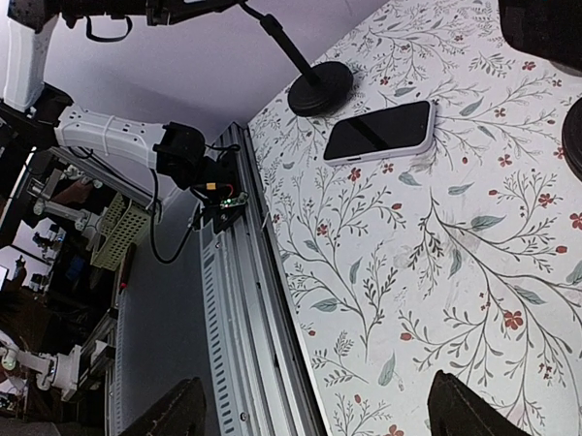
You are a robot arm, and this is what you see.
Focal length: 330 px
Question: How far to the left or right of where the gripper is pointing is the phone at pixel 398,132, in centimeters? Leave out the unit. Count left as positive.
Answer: -9.8

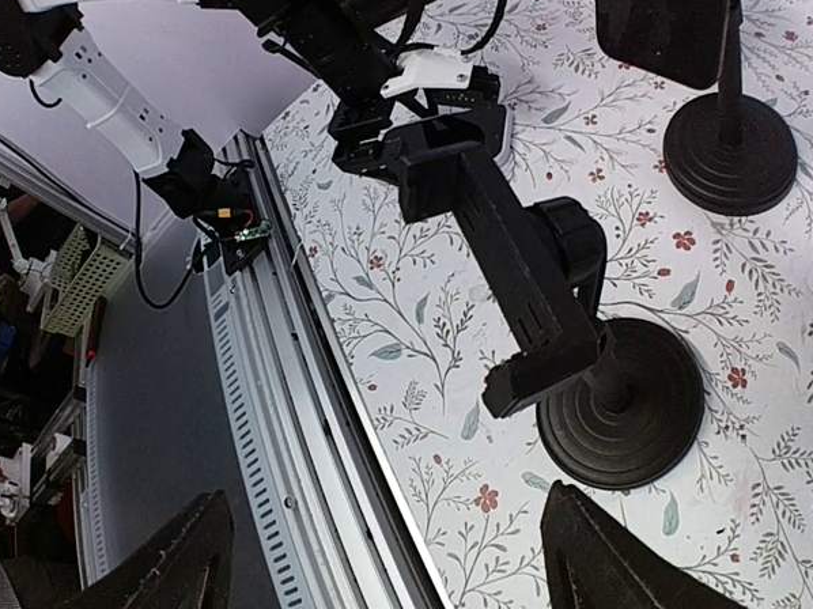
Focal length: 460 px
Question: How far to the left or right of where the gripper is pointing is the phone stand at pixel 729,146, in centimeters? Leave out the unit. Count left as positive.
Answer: -25.7

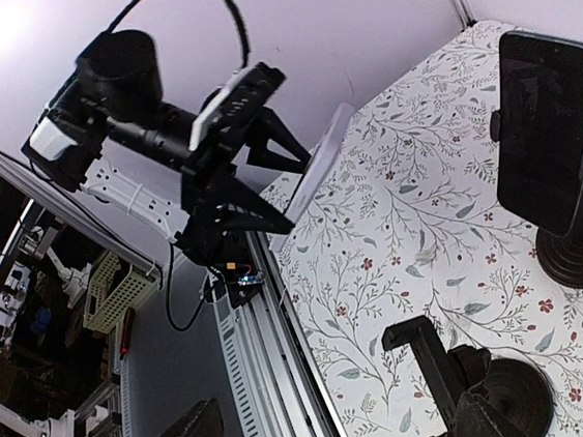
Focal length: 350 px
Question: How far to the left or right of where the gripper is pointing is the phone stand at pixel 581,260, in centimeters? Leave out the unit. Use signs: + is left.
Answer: -27.1

